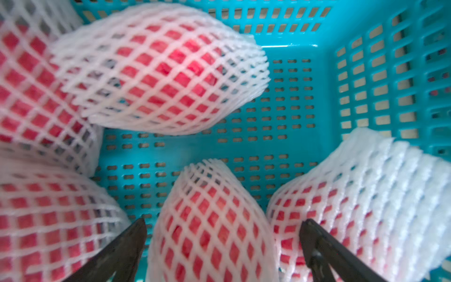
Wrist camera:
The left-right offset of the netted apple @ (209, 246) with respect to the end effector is 0.7cm left.
